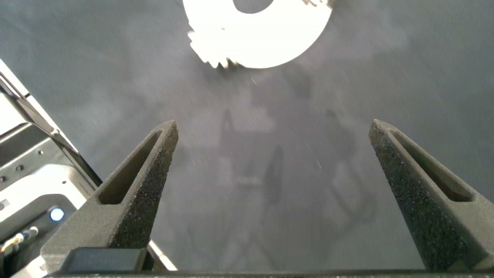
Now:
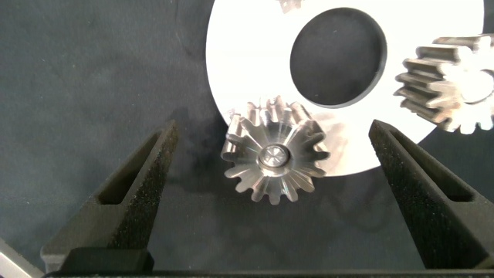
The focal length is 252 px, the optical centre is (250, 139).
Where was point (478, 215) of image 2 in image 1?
on the gripper
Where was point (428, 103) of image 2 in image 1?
out of view
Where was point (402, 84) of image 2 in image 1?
out of view
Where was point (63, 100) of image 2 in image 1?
[114, 47]
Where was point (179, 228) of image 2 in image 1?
[183, 128]
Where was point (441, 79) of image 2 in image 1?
out of view
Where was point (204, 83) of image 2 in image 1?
[187, 20]
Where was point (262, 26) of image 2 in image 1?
out of view
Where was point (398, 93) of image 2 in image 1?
out of view
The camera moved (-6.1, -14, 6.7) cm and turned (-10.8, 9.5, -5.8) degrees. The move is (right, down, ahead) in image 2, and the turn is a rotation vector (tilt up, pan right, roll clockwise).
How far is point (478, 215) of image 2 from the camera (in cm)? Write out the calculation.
In image 1: it moves with the camera, so can't triangulate
Depth ≈ 7.1 cm
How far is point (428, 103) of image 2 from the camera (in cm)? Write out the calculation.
In image 1: out of view, so can't triangulate
Depth ≈ 11.1 cm
